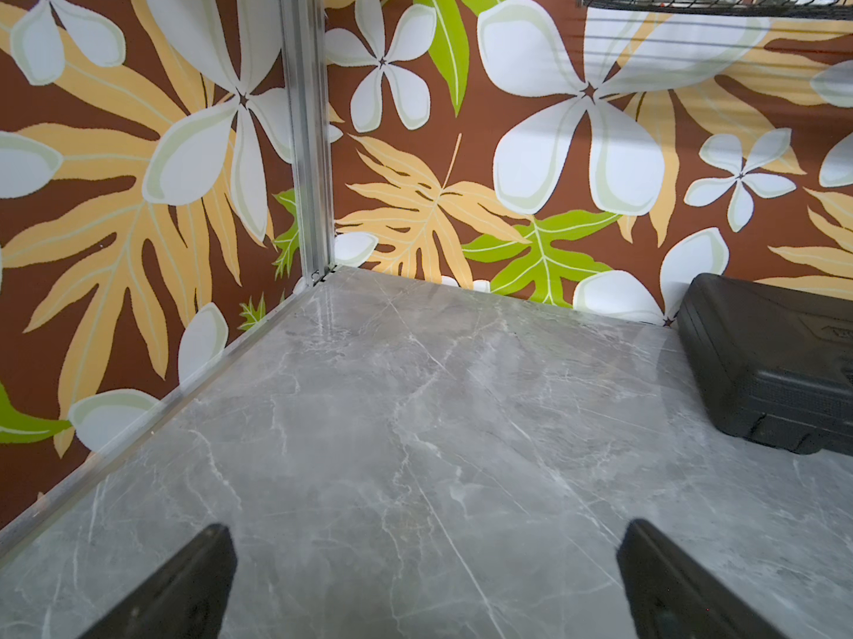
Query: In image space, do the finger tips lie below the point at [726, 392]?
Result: Yes
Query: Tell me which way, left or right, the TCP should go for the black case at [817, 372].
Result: Right
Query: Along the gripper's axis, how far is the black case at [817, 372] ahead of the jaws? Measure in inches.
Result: 7.1 inches
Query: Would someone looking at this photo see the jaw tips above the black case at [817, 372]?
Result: No
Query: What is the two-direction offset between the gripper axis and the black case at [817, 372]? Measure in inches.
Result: 11.3 inches right, 2.9 inches down
